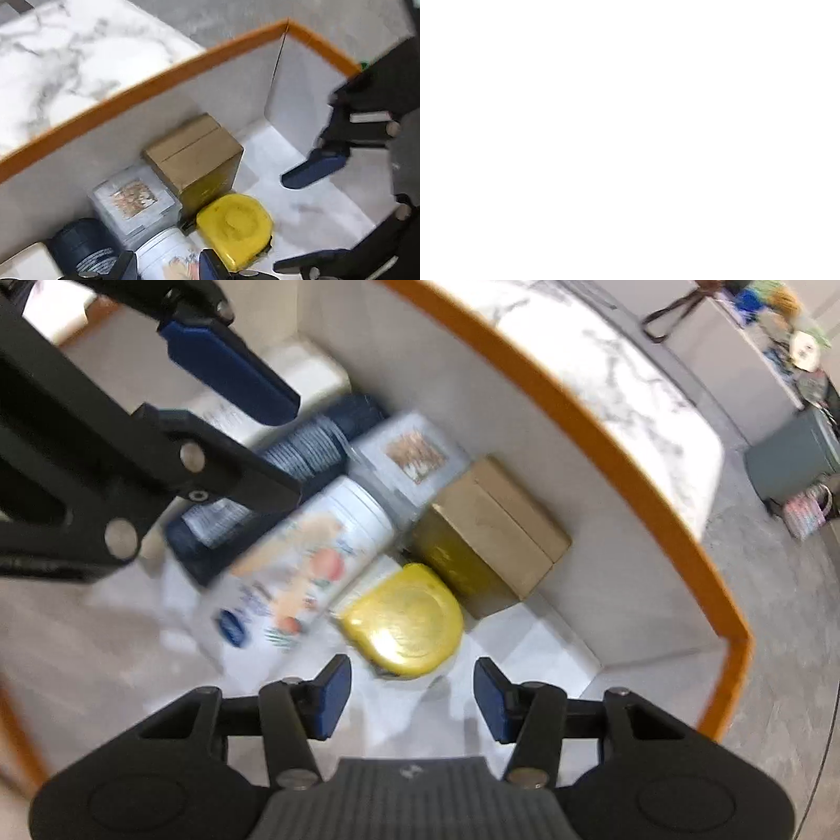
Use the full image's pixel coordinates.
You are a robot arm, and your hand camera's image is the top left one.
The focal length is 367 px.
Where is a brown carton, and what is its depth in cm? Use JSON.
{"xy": [190, 154], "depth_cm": 24.9}
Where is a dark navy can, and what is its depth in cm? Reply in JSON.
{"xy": [87, 247], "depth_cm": 23.8}
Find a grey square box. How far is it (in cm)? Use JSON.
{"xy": [133, 198], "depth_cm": 24.3}
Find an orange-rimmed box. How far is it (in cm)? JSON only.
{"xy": [87, 119], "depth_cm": 19.5}
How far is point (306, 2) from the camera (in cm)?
127.9
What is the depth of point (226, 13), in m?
1.201
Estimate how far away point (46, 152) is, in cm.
19.3
